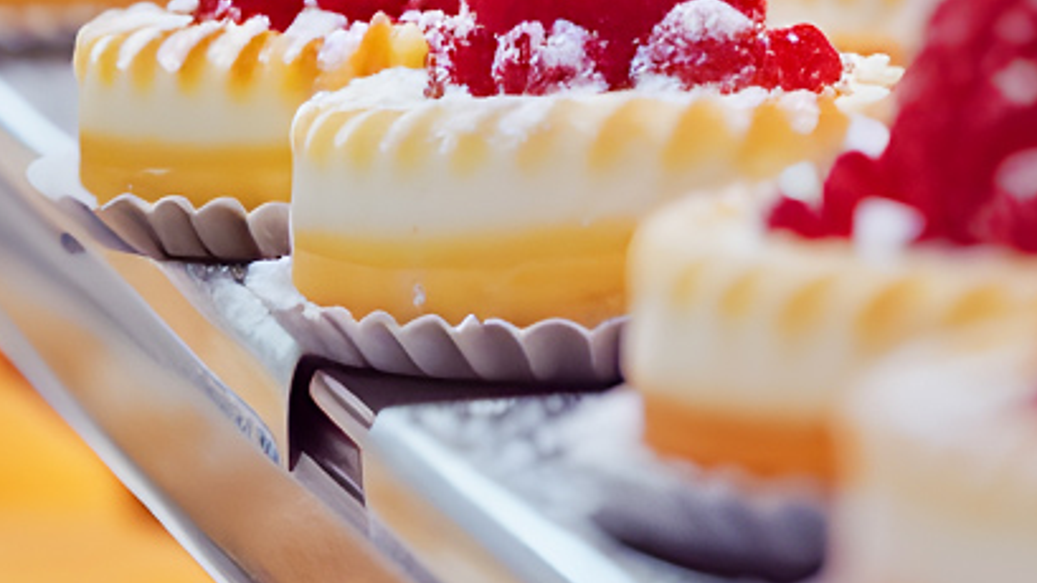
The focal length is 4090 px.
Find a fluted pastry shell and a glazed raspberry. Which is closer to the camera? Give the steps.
Fluted pastry shell: pixel (521, 186), depth ~ 51.2 cm
Glazed raspberry: pixel (1025, 105), depth ~ 42.6 cm
Comparison: 42.6 < 51.2
Closer to the camera: glazed raspberry
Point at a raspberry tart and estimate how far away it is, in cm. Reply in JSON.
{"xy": [561, 100], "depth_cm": 51.8}
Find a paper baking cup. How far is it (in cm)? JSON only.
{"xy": [450, 340], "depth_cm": 50.8}
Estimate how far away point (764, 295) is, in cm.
43.6
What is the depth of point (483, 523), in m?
0.451
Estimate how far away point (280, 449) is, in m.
0.515
